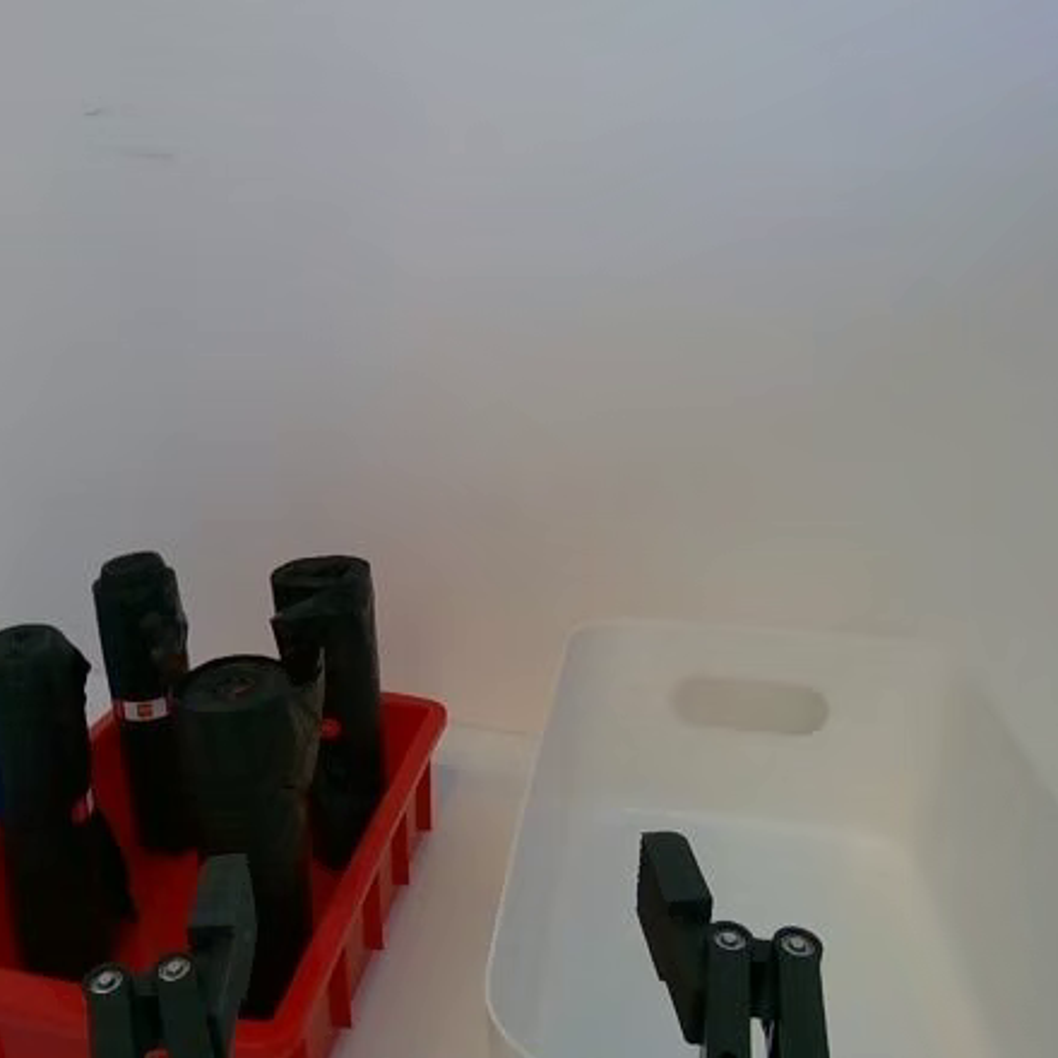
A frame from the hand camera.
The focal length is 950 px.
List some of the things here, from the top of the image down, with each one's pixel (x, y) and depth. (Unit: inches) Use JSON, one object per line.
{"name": "black plastic bag roll", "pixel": [323, 611], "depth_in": 16.9}
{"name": "black plastic bag roll", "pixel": [143, 626], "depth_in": 17.7}
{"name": "black plastic bag roll", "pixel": [246, 729], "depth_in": 12.9}

